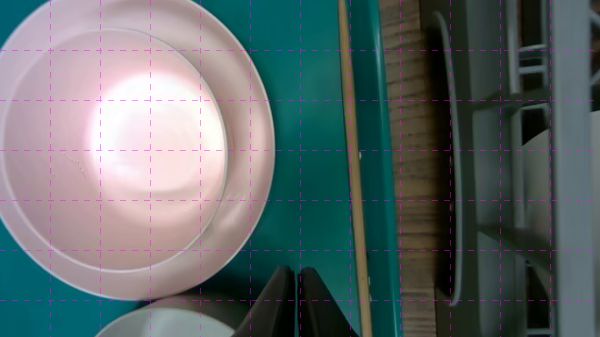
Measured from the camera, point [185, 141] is 0.194 m away.
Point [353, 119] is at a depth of 0.187 m.
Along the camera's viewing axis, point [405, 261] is 0.197 m out.
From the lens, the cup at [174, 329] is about 0.205 m away.
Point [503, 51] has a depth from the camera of 0.127 m.
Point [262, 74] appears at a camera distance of 0.194 m.
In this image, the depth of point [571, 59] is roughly 0.088 m.
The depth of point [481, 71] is 0.134 m.
